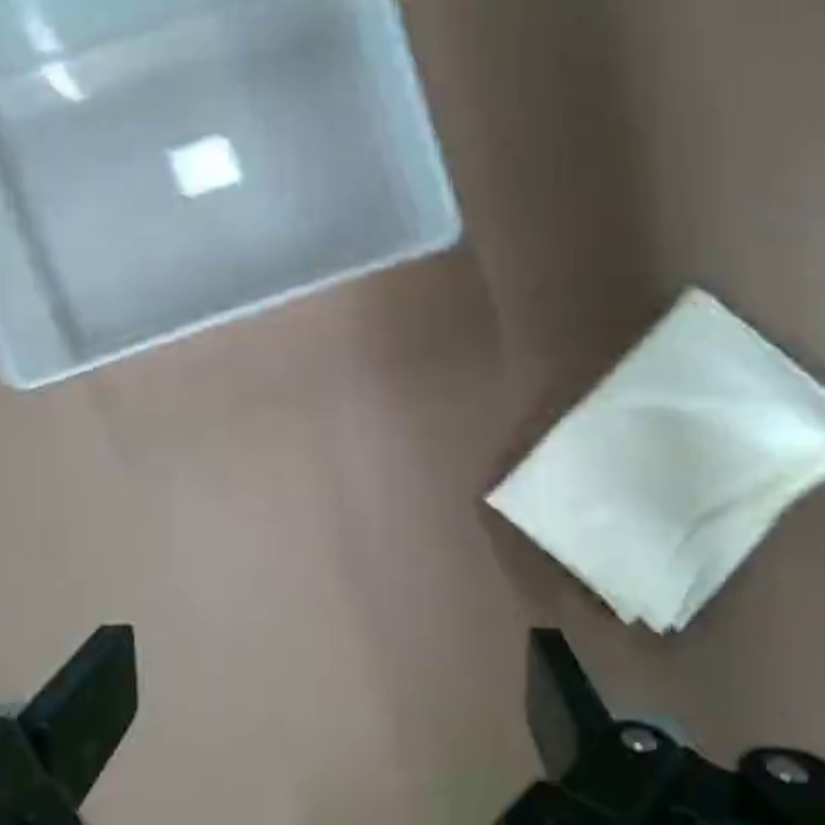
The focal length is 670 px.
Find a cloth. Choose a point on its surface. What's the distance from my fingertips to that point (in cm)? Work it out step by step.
Where the fingertips would meet: pixel (335, 638), depth ≈ 15.6 cm
Cloth: pixel (660, 482), depth ≈ 56.4 cm
Forward = object depth − fingertip depth = 56.4 − 15.6 = 40.8 cm
Right of the fingertips ≈ 25.4 cm
Down from the fingertips ≈ 0.0 cm
Distance = √(forward² + right² + down²) = √(40.8² + 25.4² + 0.0²) = 48.1 cm
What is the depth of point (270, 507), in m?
0.562
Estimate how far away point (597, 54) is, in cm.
51.8
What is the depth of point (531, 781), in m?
0.622
